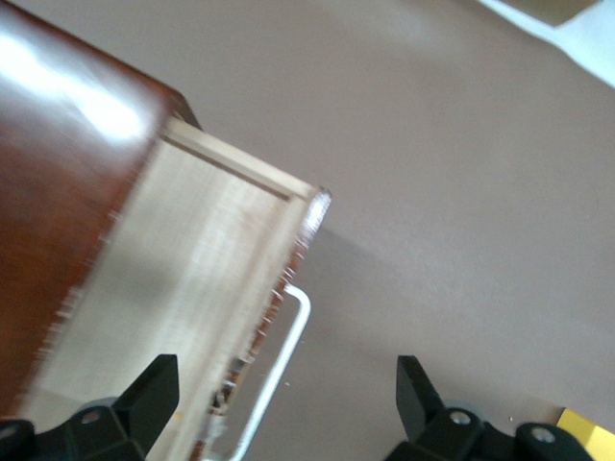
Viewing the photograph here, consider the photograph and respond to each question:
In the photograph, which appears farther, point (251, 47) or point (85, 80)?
point (251, 47)

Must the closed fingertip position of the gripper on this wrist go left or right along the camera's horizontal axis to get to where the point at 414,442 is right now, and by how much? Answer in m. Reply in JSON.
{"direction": "right", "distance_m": 0.036}

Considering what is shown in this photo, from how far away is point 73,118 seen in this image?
0.739 ft

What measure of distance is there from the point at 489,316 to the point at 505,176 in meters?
0.191

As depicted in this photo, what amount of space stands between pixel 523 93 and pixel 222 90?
39.9cm

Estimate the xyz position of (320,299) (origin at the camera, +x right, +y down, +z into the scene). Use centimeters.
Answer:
(1.2, 8.1, 46.7)

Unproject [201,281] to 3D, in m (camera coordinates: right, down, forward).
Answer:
(-0.095, 0.041, 0.325)

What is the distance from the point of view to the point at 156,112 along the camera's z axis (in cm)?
23.3

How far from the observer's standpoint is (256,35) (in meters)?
0.449

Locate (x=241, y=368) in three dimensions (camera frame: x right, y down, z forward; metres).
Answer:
(-0.051, 0.098, 0.273)

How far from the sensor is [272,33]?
0.452 meters

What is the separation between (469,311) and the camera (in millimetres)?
496

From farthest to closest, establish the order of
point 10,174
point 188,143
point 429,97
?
point 429,97, point 188,143, point 10,174

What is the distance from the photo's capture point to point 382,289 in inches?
18.83

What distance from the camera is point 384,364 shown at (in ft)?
1.577

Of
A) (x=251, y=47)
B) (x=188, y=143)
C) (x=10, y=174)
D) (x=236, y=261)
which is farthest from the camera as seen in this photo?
(x=251, y=47)

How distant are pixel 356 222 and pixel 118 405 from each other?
15.05 inches

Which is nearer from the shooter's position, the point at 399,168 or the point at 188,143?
the point at 188,143

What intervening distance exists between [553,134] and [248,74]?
0.418m

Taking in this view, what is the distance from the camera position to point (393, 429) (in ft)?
1.586

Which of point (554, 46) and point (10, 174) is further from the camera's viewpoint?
point (554, 46)

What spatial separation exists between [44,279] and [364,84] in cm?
40.0

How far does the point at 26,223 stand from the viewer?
0.222 metres

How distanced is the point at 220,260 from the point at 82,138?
5.67 inches

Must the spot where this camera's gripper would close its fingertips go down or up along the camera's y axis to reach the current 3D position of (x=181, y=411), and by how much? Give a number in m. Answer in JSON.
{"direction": "down", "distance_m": 0.088}

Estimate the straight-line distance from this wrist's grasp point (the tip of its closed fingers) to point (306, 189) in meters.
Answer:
0.160

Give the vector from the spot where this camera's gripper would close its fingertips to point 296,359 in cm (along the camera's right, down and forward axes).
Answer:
(-0.7, 9.4, 30.0)
